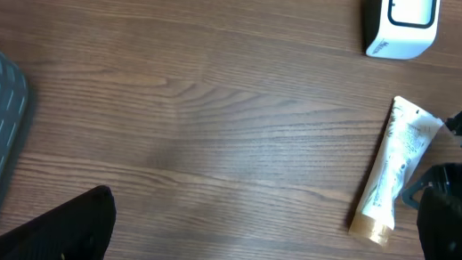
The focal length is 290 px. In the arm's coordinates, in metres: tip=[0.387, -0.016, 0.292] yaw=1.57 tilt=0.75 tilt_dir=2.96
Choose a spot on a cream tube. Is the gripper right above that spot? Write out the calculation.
Cream tube: pixel (414, 125)
Spot straight below the gripper: (224, 187)
Error right in the picture ≈ 0.277 m
Error up in the picture ≈ 0.089 m
Picture right, in the arm's axes = (cos(yaw), sin(yaw)) = (cos(1.57), sin(1.57)) = (0.001, 1.000)
Picture up, in the arm's axes = (-sin(yaw), cos(yaw)) = (-1.000, 0.001)
Move = error right × picture right + error up × picture up = 0.277 × (0.001, 1.000) + 0.089 × (-1.000, 0.001) = (-0.089, 0.277) m
Goal = tip + move = (0.387, -0.016) + (-0.089, 0.277) = (0.298, 0.261) m
Length of the move = √((-0.089)² + 0.277²) = 0.291 m
Lined up (within 0.02 m)? 0.291 ≥ 0.02, so no
